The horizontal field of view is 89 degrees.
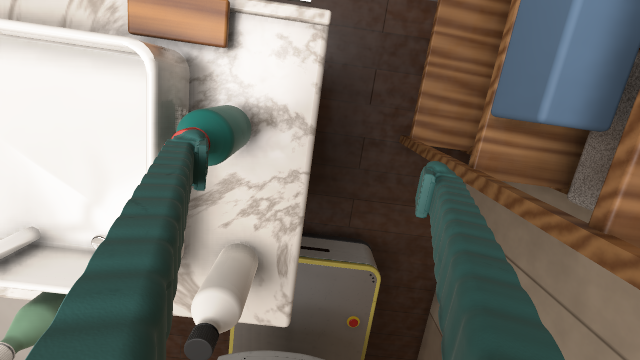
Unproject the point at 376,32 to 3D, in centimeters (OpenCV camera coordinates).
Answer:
(20.8, -54.3, 120.1)

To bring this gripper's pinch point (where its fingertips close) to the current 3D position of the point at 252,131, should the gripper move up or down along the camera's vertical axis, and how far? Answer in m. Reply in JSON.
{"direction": "up", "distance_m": 0.065}

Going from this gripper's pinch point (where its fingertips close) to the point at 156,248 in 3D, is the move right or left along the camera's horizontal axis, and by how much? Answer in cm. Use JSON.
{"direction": "left", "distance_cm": 4.7}

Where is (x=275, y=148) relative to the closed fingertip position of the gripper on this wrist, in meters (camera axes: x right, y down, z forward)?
(-0.064, -0.040, 0.200)

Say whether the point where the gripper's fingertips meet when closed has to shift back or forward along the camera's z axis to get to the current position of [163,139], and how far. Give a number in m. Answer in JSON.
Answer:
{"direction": "forward", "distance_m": 0.107}

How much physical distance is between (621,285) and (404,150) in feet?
2.582

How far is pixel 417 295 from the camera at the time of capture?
149.7 cm

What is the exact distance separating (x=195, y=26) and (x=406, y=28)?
3.196 ft

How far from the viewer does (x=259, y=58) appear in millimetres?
468

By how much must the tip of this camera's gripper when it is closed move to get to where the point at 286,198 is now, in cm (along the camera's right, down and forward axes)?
(-4.9, 3.9, 22.2)

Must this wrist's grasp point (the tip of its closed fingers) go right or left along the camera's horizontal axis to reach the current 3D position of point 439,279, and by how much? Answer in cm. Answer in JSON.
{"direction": "right", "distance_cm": 6.0}

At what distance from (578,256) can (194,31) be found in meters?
0.919

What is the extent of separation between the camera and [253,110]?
487 millimetres

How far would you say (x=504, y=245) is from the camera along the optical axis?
1038mm

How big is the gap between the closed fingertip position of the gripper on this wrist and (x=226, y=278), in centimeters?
23.2

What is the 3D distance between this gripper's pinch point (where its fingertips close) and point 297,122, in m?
0.207

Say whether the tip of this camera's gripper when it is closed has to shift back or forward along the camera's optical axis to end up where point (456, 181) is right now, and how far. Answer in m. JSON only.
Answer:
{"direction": "back", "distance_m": 0.039}

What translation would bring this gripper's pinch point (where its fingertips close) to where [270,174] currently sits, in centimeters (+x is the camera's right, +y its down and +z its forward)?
(-7.3, 0.0, 21.1)

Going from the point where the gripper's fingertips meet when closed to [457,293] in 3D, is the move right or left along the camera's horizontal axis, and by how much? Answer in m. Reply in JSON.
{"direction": "right", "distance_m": 0.051}

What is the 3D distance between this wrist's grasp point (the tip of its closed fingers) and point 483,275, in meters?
0.202
